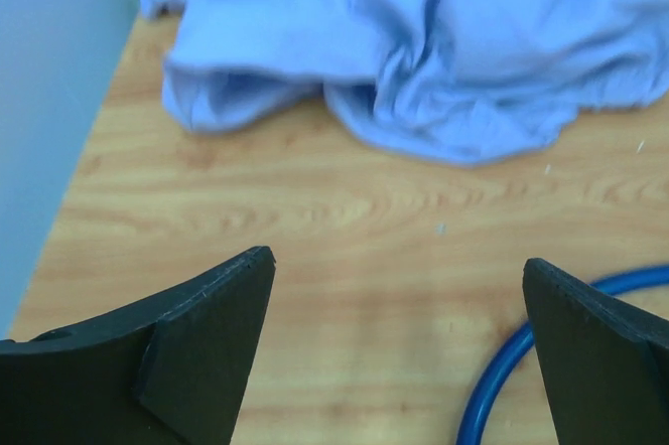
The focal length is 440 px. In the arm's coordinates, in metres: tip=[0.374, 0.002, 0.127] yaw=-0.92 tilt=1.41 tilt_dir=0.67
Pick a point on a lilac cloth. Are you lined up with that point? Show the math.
Lilac cloth: at (458, 54)
Going straight down, the gripper lands at: (427, 343)
Offset right in the image: about 0.027 m
Offset up in the image: about 0.161 m
Image right, in the arm's axes = (cos(yaw), sin(yaw)) = (cos(-0.92), sin(-0.92)) = (0.606, -0.796)
Image up, in the arm's axes = (-sin(yaw), cos(yaw)) = (0.796, 0.606)
Move = offset right * image right + offset up * image up = 0.027 * (0.606, -0.796) + 0.161 * (0.796, 0.606) = (0.145, 0.076) m
Goal = tip + move = (0.374, 0.002) + (0.145, 0.076) = (0.519, 0.078) m
Distance to move = sqrt(0.145^2 + 0.076^2) = 0.164 m
Lined up (within 0.02 m)? 0.164 >= 0.02, so no
